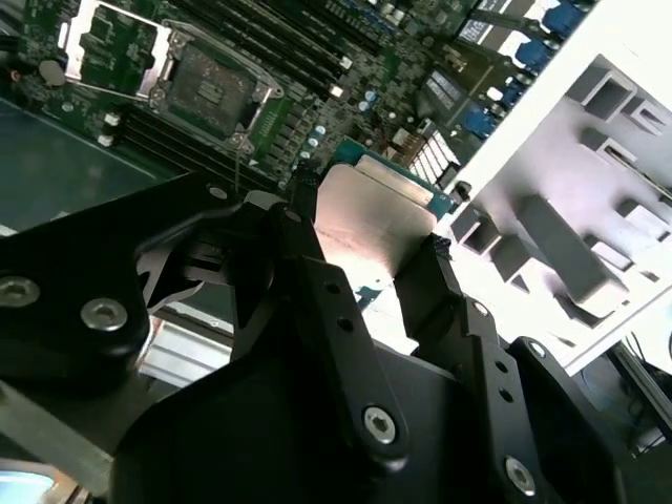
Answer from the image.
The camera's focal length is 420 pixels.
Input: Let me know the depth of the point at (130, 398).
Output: 6.3 centimeters
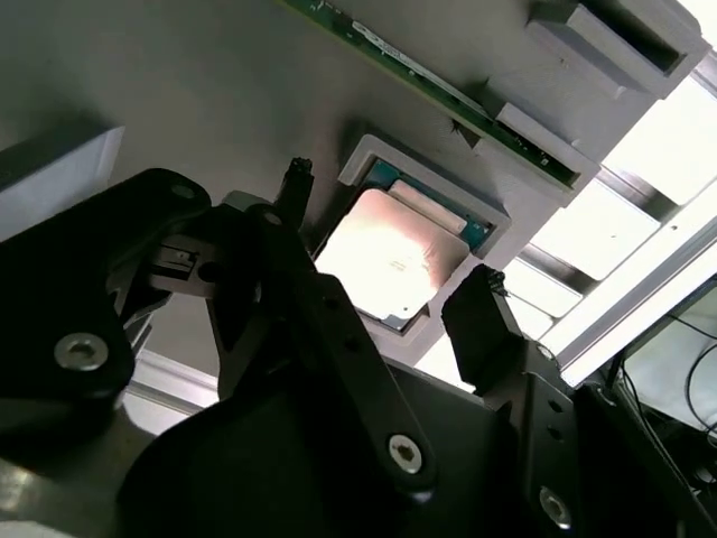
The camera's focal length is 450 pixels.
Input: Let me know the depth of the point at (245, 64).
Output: 13.3 centimeters
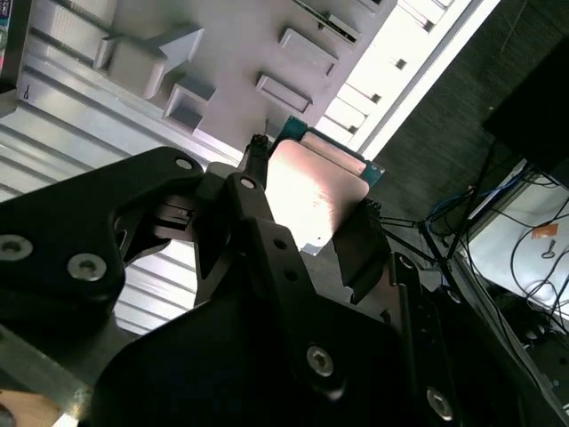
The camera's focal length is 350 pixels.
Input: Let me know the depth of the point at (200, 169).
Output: 10.7 centimeters
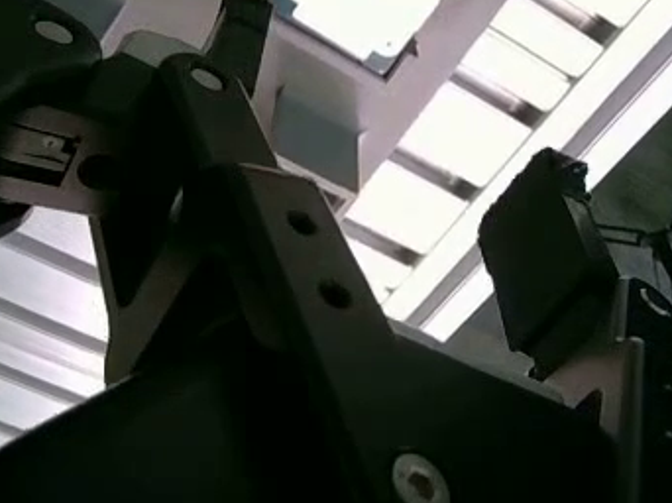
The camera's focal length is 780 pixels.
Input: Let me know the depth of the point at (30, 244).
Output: 33.1 centimeters
